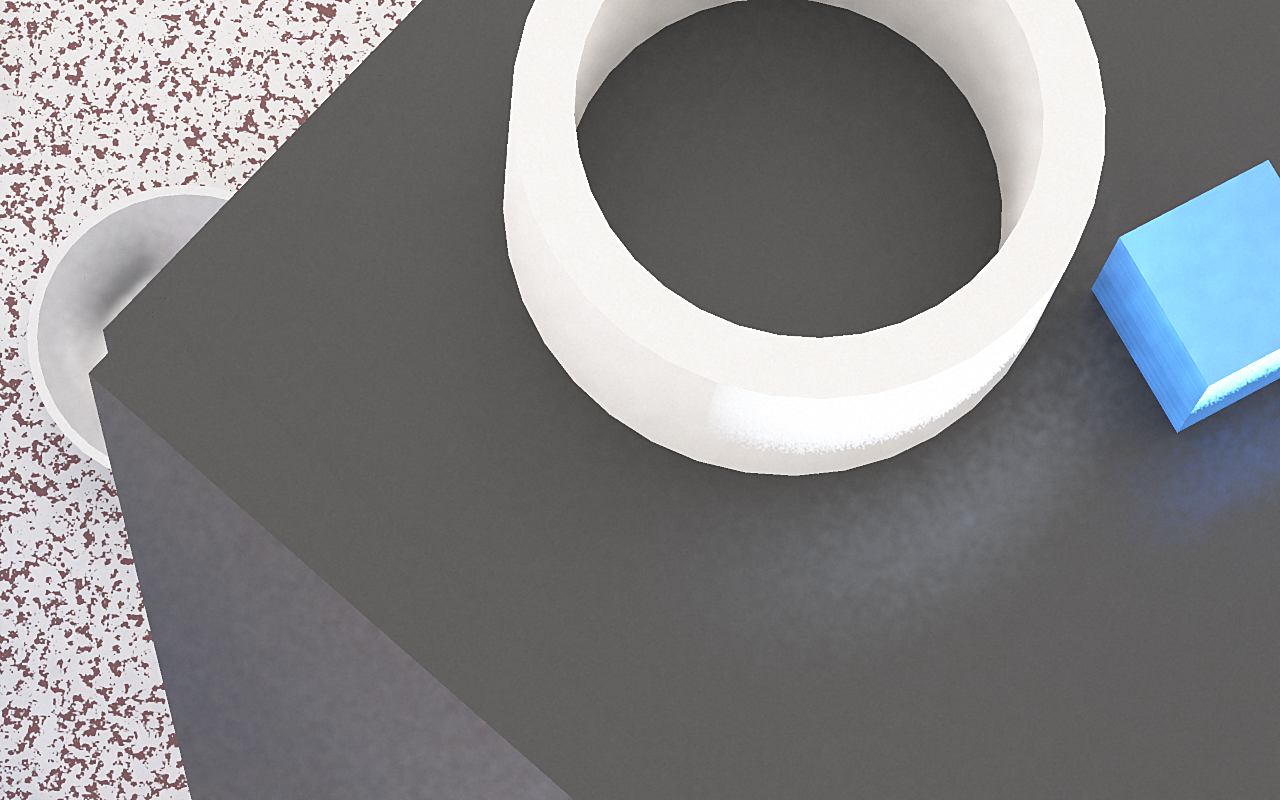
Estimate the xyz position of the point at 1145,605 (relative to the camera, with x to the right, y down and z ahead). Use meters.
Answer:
(0.085, 0.035, 0.717)

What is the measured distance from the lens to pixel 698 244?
730 millimetres

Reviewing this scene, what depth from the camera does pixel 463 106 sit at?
2.408 ft

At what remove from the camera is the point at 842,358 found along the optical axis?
675 mm

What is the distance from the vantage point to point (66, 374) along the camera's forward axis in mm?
1296

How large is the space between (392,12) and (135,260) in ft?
0.383

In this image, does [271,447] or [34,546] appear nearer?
[271,447]

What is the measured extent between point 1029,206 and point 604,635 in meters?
0.102

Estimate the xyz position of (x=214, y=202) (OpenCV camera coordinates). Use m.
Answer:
(-0.130, -0.060, 1.304)

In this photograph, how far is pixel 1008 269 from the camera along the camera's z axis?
681 mm

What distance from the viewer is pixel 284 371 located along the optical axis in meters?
0.719

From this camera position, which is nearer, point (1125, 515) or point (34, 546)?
point (1125, 515)

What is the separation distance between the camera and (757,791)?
2.312 ft

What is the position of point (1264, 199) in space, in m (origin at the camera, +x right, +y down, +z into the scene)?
(0.104, -0.033, 0.707)

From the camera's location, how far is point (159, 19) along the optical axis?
134.4 cm

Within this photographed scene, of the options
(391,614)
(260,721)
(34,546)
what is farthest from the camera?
(34,546)

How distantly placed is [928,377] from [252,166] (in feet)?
2.236

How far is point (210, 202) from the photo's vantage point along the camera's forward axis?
1.304m

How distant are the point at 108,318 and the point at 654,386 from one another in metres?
0.643

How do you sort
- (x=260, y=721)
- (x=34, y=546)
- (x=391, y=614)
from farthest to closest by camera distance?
(x=34, y=546)
(x=260, y=721)
(x=391, y=614)

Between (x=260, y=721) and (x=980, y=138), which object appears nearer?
(x=980, y=138)

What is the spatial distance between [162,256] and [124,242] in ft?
0.044

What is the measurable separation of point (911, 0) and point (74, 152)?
0.644 metres
